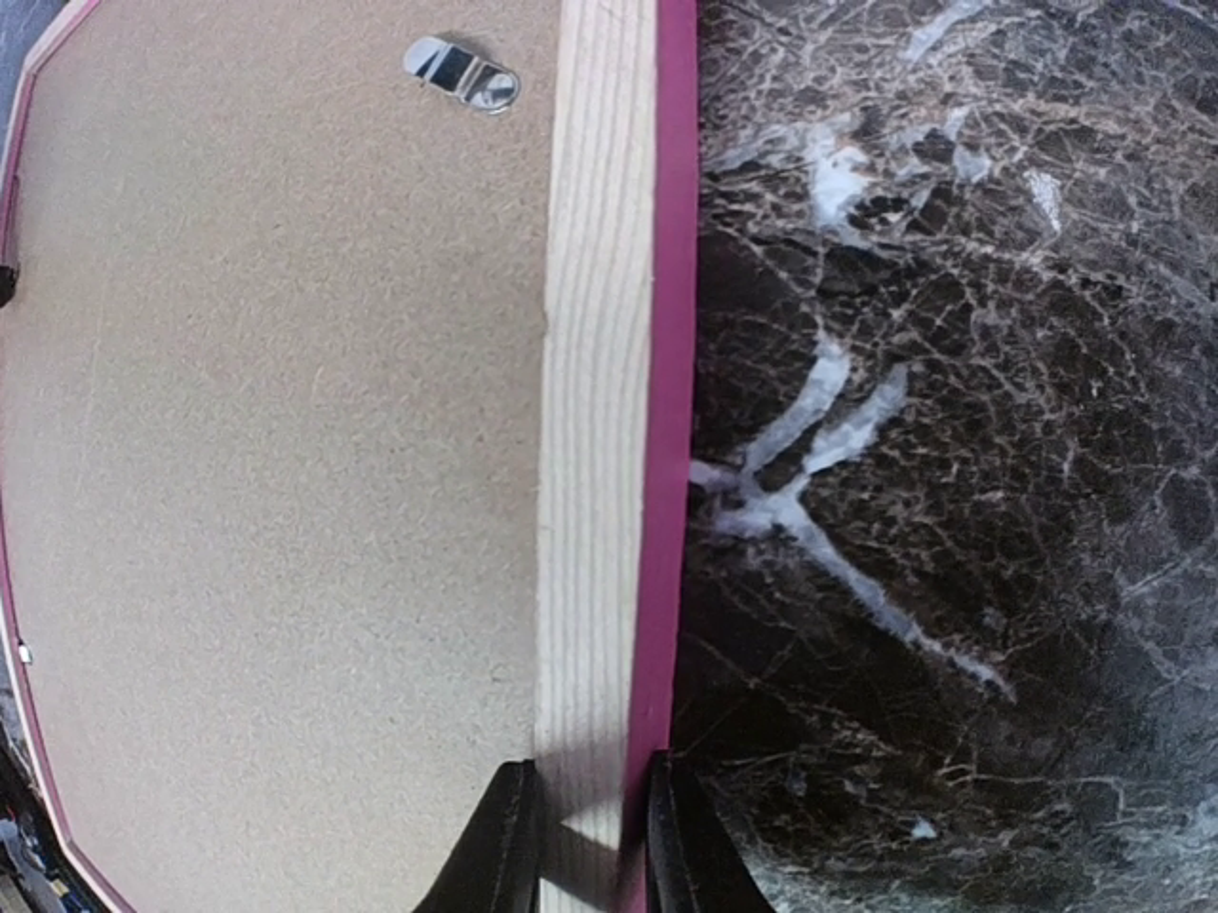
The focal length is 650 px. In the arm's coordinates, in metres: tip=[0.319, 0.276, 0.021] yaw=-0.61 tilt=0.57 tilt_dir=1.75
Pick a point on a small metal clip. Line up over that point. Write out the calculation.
Small metal clip: pixel (476, 80)
Spot straight below the gripper: (594, 788)
Offset right in the image ≈ -0.023 m
Offset up in the image ≈ 0.116 m
Image right, in the arm's axes = (cos(yaw), sin(yaw)) = (cos(-0.61), sin(-0.61)) = (0.820, -0.573)
Image up, in the arm's axes = (-sin(yaw), cos(yaw)) = (0.573, 0.820)
Move = offset right × image right + offset up × image up = -0.023 × (0.820, -0.573) + 0.116 × (0.573, 0.820) = (0.048, 0.108) m
New position = tip + move = (0.319, 0.276) + (0.048, 0.108) = (0.367, 0.384) m
Distance to move = √(0.048² + 0.108²) = 0.118 m
Already lined up (within 0.02 m)? 0.118 ≥ 0.02, so no
